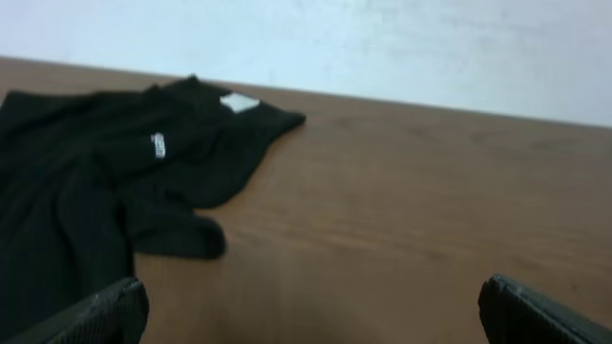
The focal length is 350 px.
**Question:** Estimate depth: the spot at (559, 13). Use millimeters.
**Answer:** 509 mm

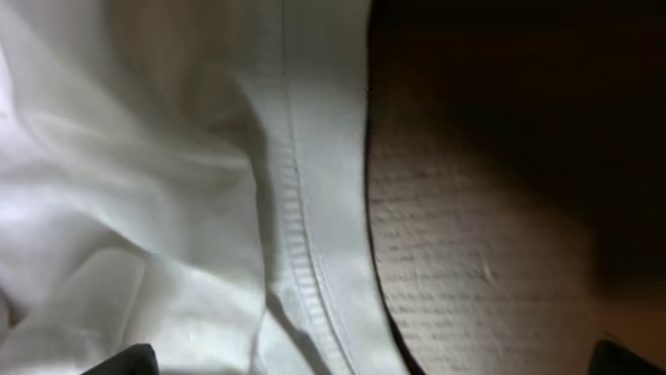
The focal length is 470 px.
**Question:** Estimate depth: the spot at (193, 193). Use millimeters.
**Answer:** 110 mm

